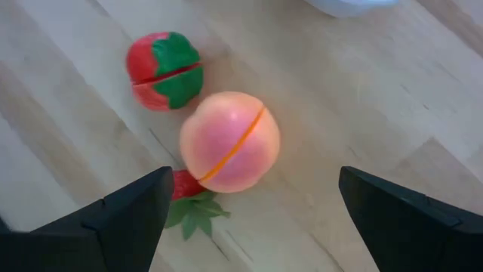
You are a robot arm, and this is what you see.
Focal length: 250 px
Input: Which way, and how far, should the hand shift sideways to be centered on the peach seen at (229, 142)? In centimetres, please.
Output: 1.5cm left
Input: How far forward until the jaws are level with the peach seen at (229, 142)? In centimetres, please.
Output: 0.9cm
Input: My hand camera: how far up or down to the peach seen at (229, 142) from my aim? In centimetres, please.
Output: 1.3cm up
